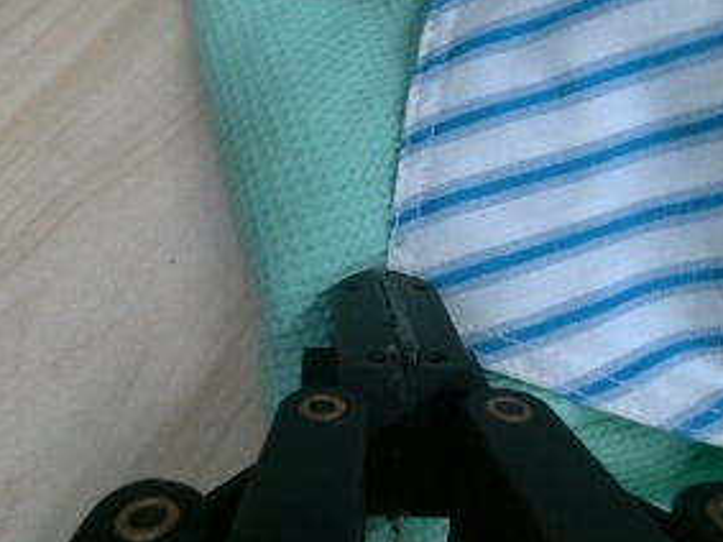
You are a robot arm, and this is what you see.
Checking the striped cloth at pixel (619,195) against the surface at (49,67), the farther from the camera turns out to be the surface at (49,67).
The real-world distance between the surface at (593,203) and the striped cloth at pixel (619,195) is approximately 6 mm.
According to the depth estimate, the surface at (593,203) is 104 mm from the camera.
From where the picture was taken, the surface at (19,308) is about 112 mm away.
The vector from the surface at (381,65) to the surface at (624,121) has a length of 48 mm.
